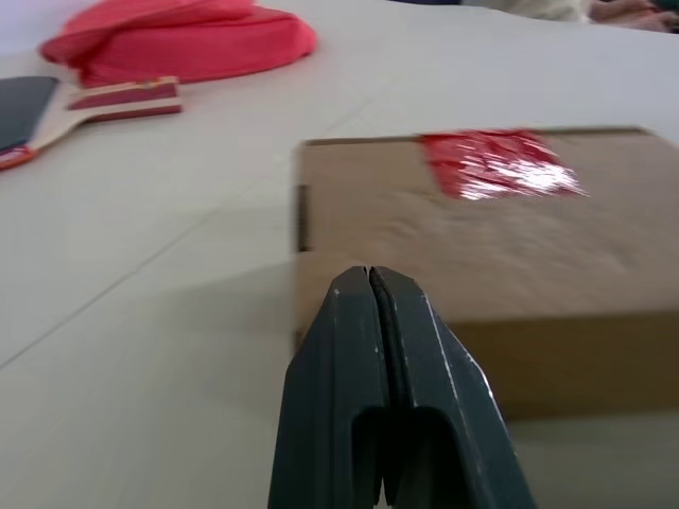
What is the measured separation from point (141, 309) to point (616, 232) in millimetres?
166

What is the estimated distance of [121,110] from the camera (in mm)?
304

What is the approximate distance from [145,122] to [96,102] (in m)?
0.048

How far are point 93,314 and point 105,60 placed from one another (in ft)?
1.022

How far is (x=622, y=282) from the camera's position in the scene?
3.98 inches

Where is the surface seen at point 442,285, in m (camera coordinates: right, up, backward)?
(0.026, -0.007, -0.105)

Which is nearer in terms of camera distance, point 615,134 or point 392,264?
point 392,264

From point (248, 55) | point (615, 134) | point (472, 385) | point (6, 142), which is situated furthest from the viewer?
point (248, 55)

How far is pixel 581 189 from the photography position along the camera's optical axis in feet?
0.437

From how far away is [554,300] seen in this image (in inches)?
3.88

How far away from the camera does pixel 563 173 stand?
0.141 metres

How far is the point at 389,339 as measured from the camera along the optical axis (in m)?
0.067

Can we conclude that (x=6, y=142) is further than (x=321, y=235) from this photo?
Yes

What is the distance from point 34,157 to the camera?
0.888 ft

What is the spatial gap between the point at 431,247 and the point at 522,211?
0.110 ft

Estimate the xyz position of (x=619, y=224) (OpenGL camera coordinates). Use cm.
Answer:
(8.0, 0.9, -11.8)

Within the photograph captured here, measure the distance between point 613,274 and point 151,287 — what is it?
163mm

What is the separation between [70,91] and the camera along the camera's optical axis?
13.37 inches

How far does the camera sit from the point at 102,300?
17.0 cm

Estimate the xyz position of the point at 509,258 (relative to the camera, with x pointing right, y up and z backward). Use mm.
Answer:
(45, -1, -110)

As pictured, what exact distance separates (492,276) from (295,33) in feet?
1.182

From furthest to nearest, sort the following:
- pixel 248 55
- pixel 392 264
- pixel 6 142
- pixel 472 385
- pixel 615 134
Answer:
pixel 248 55
pixel 6 142
pixel 615 134
pixel 392 264
pixel 472 385

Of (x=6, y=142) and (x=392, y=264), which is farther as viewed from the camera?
(x=6, y=142)
